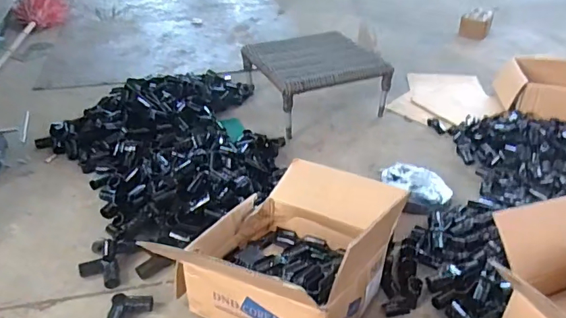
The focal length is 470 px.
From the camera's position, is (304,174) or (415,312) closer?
(415,312)

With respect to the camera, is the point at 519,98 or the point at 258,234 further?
the point at 519,98

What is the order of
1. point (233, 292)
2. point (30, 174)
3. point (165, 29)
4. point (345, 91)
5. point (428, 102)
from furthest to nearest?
point (165, 29) > point (428, 102) > point (345, 91) > point (30, 174) > point (233, 292)

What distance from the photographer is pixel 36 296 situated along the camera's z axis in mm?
1054

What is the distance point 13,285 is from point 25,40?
1.632 m

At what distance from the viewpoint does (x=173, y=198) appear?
1.146 metres

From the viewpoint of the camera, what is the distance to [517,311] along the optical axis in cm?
84.3

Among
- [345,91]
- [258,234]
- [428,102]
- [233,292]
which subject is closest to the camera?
[233,292]

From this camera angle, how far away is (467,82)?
2.077m

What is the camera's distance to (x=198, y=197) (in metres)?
1.139

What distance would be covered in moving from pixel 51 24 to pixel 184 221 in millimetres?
1926

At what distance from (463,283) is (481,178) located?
0.487 metres

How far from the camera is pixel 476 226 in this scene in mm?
1182

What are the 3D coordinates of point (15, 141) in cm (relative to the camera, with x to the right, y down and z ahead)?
(-83.4, -5.4, 149.0)

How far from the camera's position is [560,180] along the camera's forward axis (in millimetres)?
1398

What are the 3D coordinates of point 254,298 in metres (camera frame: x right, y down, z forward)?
(-0.050, 0.247, 0.829)

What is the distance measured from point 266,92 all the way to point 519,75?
39.36 inches

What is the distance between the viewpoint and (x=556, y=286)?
0.891 m

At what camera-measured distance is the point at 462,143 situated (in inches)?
61.62

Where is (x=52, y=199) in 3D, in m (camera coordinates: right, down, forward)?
(-0.695, 0.123, 1.441)

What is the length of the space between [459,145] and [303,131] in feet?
1.760

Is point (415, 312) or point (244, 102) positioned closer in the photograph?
point (415, 312)

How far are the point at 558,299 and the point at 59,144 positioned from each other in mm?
1452
